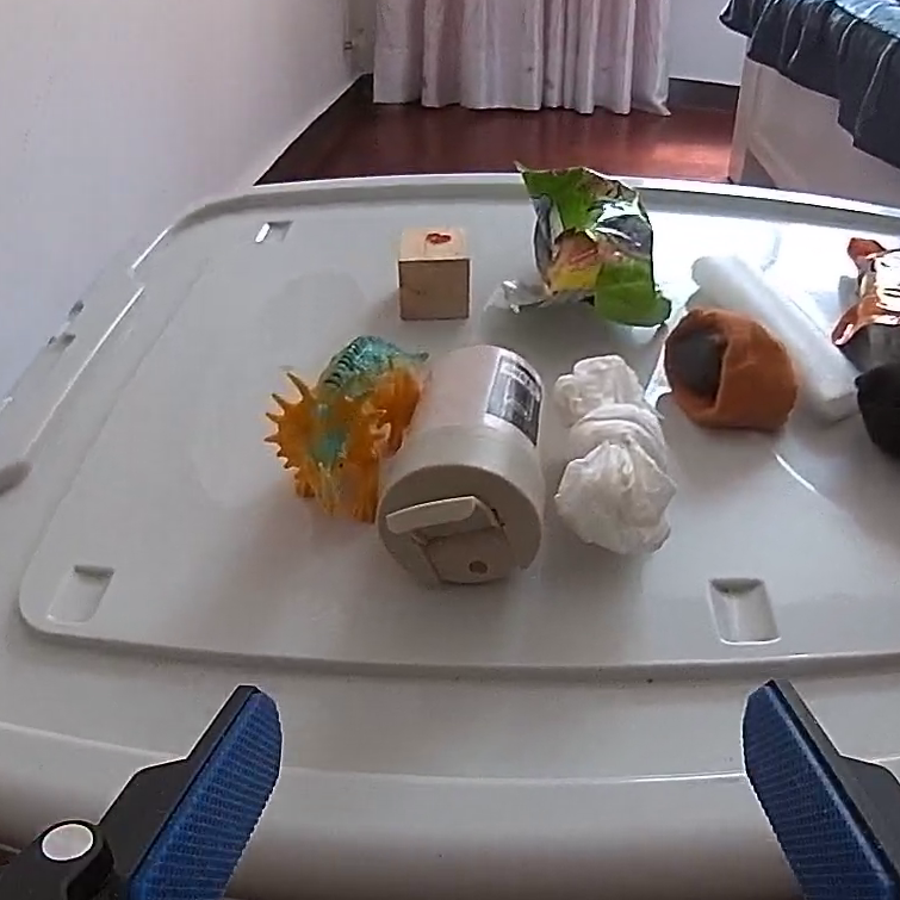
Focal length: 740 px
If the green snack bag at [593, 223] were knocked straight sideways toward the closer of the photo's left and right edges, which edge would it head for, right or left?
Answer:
right
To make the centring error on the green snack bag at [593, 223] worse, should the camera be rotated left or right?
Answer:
left
